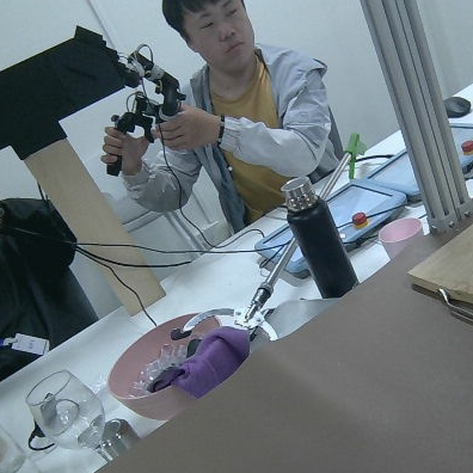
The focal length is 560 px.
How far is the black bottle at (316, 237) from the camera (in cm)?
90.7
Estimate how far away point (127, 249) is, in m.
1.206
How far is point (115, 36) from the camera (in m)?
2.251
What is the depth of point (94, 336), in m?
1.239
